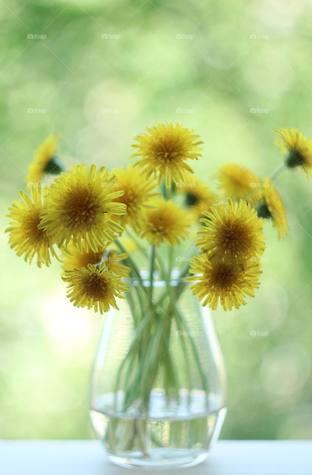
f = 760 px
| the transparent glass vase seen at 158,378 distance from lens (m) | 0.434 |
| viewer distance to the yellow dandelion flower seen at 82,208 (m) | 0.399 |
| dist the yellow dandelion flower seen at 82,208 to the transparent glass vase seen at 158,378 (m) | 0.110 |
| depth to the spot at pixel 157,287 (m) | 0.440 |
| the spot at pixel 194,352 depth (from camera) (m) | 0.441 |
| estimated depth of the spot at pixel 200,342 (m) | 0.446 |
